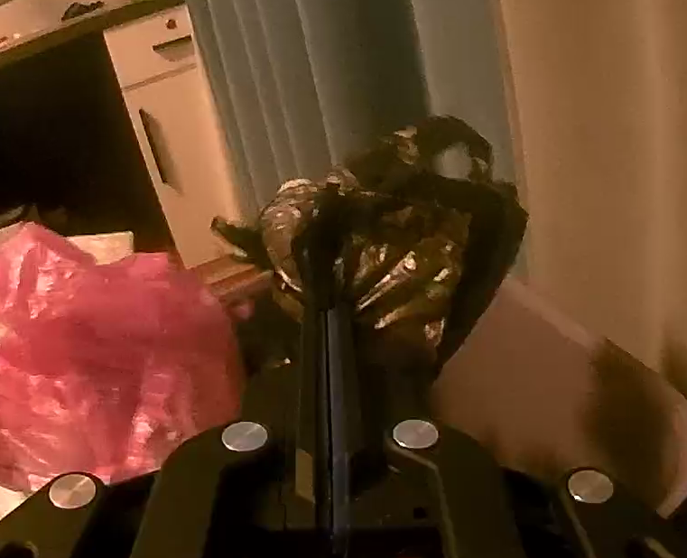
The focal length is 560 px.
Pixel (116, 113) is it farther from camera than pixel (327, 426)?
Yes.
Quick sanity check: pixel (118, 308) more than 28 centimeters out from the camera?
No.
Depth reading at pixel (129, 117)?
122 centimeters.
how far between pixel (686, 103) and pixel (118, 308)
21 centimeters.
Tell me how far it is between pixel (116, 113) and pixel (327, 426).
135 centimeters.
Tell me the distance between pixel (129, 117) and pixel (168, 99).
11 centimeters.
